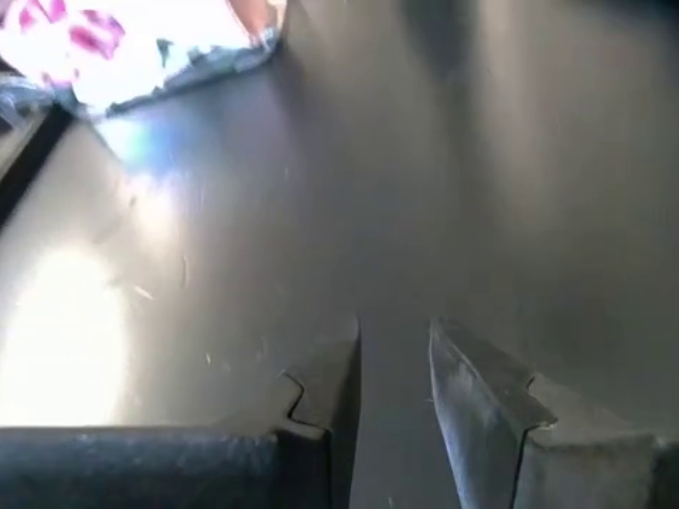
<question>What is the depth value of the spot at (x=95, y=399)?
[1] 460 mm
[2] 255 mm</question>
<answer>[2] 255 mm</answer>
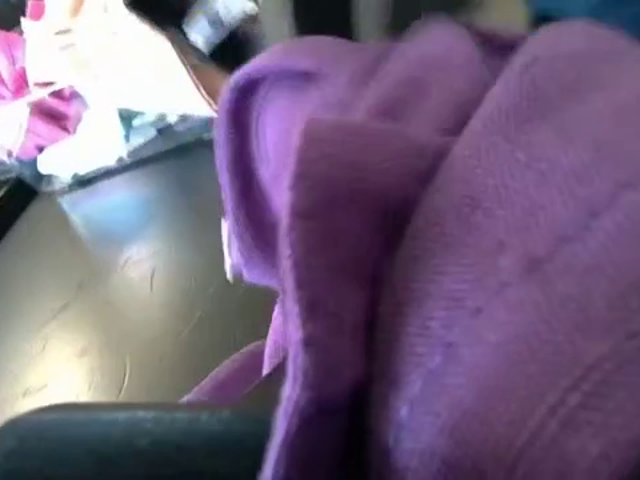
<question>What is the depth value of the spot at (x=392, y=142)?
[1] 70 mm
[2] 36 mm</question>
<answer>[1] 70 mm</answer>
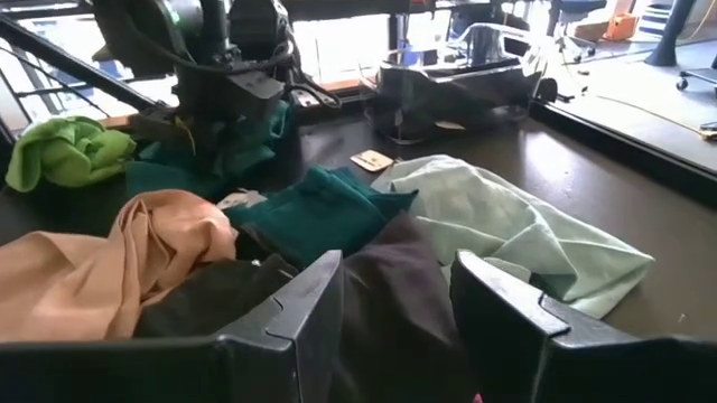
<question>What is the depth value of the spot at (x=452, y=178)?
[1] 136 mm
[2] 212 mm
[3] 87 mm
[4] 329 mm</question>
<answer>[4] 329 mm</answer>
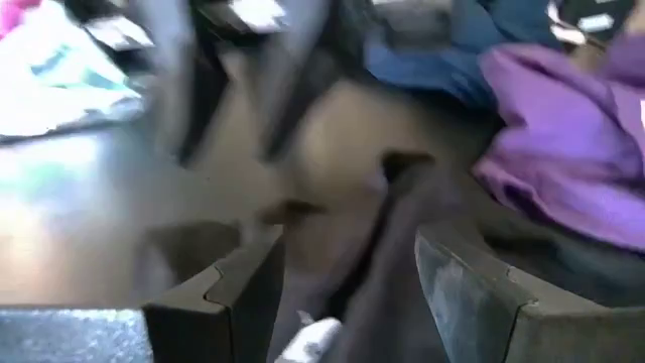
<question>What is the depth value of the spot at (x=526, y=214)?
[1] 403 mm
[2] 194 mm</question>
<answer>[2] 194 mm</answer>
